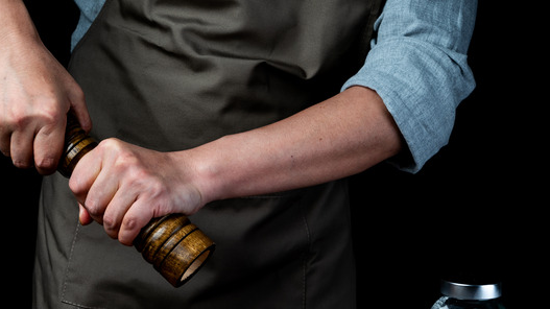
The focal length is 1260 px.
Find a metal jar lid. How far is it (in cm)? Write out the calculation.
Pixel: (471, 290)
Edge pixels: (440, 289), (501, 291)
Span in the image = √((501 - 440)² + (291 - 289)²) = 61 px
Real span ≈ 5.9 cm
Distance = focal length × real span / span in the image = 1260 × 5.9 / 61 = 121.9 cm
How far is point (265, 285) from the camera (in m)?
1.493
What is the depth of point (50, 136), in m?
1.257
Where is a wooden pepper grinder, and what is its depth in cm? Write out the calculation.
Pixel: (157, 235)
Edge pixels: (65, 135), (196, 270)
Span in the image = √((196 - 65)² + (270 - 135)²) = 188 px
Real span ≈ 18.2 cm
Distance = focal length × real span / span in the image = 1260 × 18.2 / 188 = 122.0 cm
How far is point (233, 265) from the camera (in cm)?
146.1
